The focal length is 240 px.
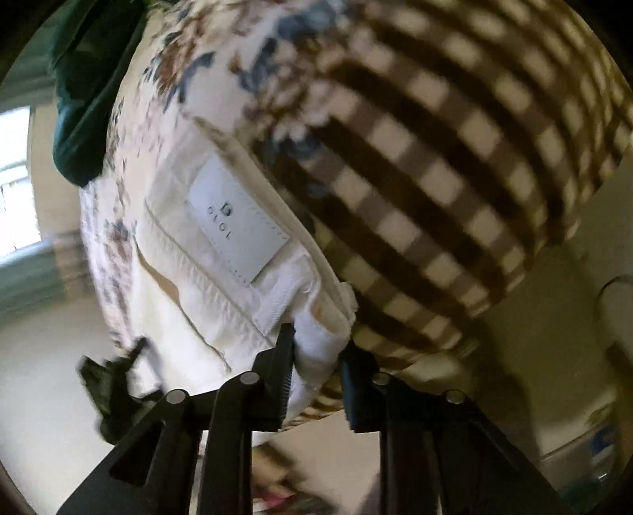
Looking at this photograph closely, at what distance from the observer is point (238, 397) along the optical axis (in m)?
0.066

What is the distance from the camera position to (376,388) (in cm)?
7.4

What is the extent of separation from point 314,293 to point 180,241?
10.4 cm

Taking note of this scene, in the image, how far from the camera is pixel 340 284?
0.367ft

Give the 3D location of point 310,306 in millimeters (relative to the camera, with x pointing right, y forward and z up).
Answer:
(-2, 105, -17)

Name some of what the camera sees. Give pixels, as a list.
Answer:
- white label [234, 221]

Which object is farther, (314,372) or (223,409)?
(314,372)

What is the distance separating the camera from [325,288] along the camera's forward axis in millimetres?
107

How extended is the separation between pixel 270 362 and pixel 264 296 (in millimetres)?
41

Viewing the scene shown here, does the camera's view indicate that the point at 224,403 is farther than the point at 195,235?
No

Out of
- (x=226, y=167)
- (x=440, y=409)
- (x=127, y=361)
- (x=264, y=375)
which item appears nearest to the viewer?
(x=440, y=409)

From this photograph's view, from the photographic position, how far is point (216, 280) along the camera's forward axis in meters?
0.141

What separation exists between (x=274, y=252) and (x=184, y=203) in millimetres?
81

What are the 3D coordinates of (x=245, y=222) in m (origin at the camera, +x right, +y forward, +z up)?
(-0.036, 0.117, 0.023)

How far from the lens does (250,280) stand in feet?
0.414

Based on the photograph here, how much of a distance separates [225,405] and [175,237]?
12.7 centimetres

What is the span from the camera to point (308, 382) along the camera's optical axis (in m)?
0.114

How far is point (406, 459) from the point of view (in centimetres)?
4.4
